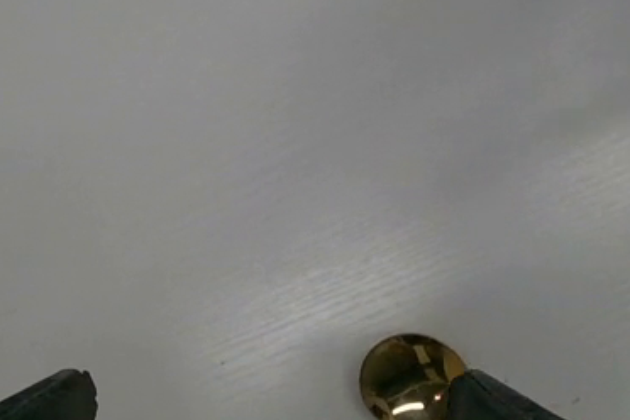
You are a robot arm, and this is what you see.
How far is the blue-handled spoon from my fingertips? (in centimeters) A rough figure will do. -> 11
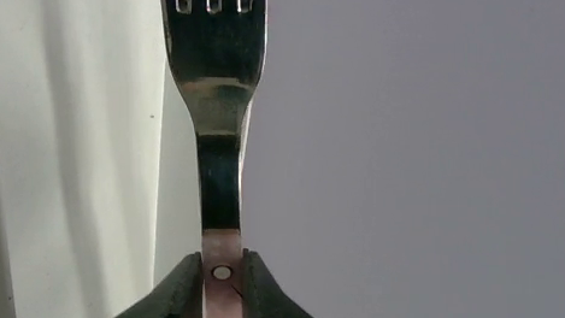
How far is the pink-handled fork near 218,66 from my fingertips? (in centimeters) A rough figure will do. -> 6
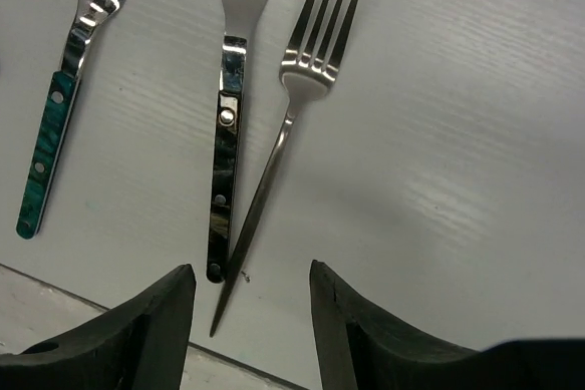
How far is the silver fork near 279,158 from my fingertips? (in centimeters) A rough figure will do. -> 8
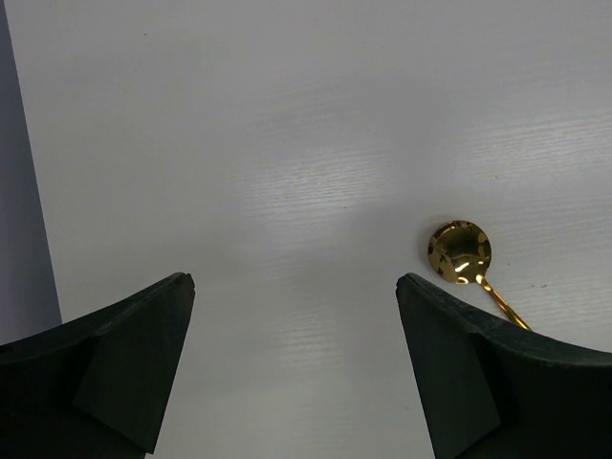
How far is the gold spoon near 461,251 from my fingertips? (in centimeters) A rough figure will do. -> 13
